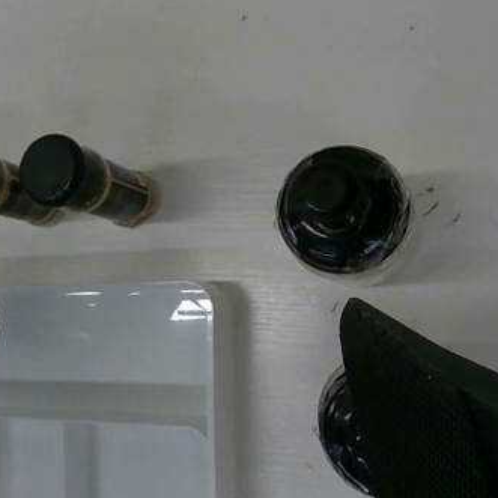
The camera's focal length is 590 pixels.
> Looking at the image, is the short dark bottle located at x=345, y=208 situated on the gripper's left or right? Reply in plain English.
The lateral correction needed for the short dark bottle located at x=345, y=208 is to the right.
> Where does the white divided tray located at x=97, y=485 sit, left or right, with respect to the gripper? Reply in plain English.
Compared with the jaws, the white divided tray located at x=97, y=485 is off to the left.
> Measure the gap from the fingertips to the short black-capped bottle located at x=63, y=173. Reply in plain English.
The straight-line distance between the gripper tips and the short black-capped bottle located at x=63, y=173 is 18.8 centimeters.
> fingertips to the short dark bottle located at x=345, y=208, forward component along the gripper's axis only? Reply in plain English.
The along-axis distance from the fingertips to the short dark bottle located at x=345, y=208 works out to 7.2 centimeters.
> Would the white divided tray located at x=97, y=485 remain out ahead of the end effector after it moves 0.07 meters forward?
No.
